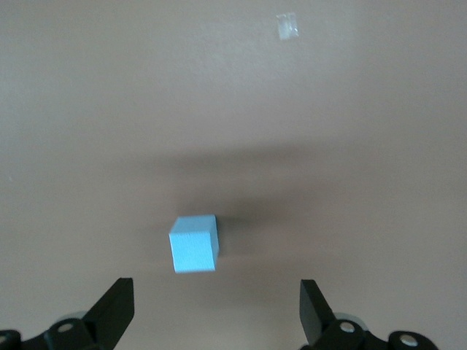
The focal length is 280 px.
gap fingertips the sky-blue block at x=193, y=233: 22 cm
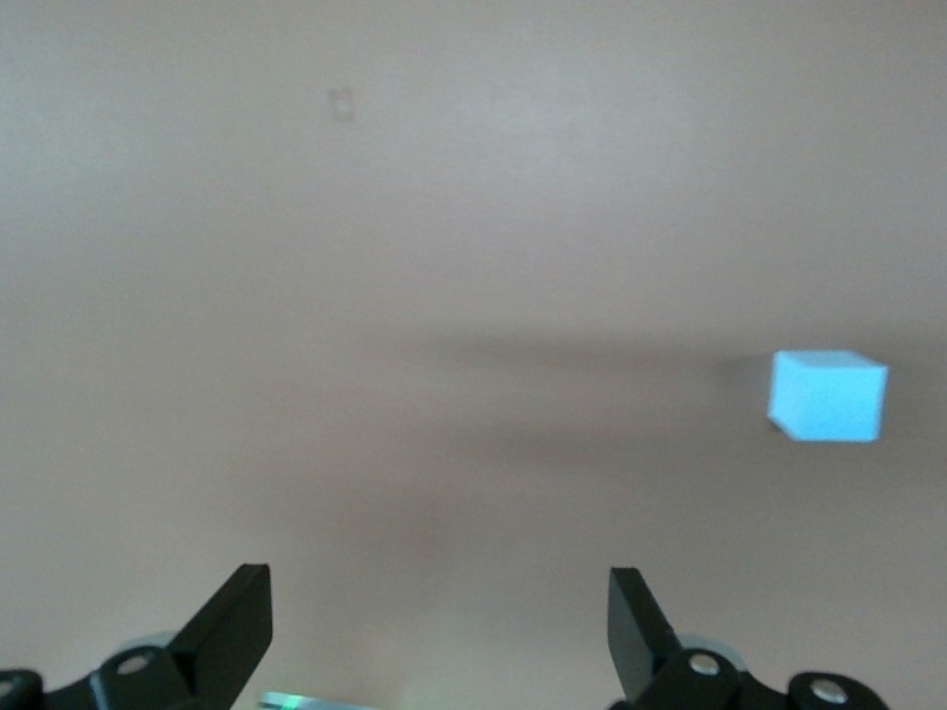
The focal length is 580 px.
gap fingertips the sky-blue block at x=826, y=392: 41 cm
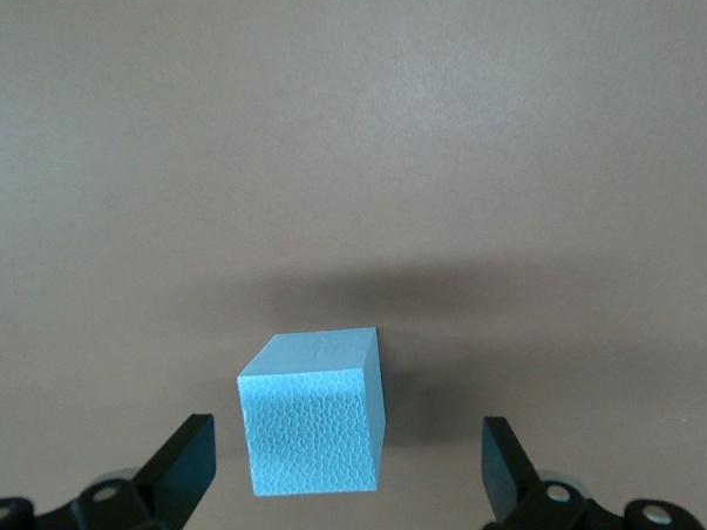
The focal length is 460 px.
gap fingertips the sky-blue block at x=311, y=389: 2 cm
